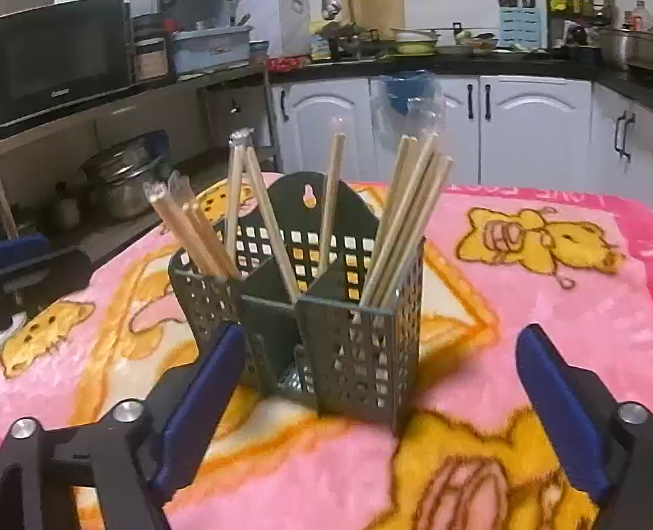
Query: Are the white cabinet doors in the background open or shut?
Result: The white cabinet doors are shut.
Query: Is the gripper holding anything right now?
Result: No, its jaws are open and not gripping anything.
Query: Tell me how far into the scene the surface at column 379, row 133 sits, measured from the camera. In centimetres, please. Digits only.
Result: 148.6
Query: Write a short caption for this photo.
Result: A robot gripper faces a dark chopstick holder on a pink and yellow patterned cloth in a kitchen.
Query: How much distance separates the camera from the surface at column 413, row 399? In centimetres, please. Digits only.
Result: 29.3
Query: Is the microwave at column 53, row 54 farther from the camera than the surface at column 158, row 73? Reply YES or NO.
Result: NO
